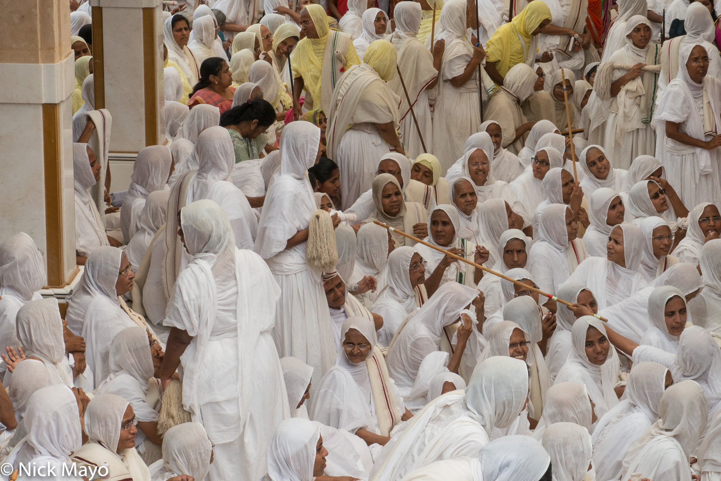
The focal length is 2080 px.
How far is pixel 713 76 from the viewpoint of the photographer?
16.9 meters

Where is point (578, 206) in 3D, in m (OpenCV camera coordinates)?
(1.64, -0.26, 15.62)

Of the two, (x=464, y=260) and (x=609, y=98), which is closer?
(x=464, y=260)

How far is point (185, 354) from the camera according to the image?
8.87 meters

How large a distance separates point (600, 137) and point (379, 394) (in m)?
8.75

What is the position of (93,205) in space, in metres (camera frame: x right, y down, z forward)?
(-1.70, -0.23, 13.23)

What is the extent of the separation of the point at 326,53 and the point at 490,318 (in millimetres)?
5891

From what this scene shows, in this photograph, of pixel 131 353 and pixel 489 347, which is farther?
pixel 489 347

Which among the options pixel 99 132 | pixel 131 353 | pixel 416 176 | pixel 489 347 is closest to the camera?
pixel 131 353

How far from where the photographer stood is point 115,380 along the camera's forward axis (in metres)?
9.45

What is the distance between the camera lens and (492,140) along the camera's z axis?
1756 centimetres

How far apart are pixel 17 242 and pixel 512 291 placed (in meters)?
4.05

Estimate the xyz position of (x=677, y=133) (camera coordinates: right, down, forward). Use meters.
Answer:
(2.58, -0.87, 16.91)

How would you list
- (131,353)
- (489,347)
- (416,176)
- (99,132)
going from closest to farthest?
1. (131,353)
2. (489,347)
3. (99,132)
4. (416,176)

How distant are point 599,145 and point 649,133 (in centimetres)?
85

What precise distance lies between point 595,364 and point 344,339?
1.41 m

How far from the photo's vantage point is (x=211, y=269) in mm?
8820

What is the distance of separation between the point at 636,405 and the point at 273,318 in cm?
189

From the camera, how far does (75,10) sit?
2334 cm

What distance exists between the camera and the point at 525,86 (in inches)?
752

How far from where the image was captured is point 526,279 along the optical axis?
12906 mm

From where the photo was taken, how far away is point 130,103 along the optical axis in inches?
627

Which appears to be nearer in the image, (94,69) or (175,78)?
(94,69)
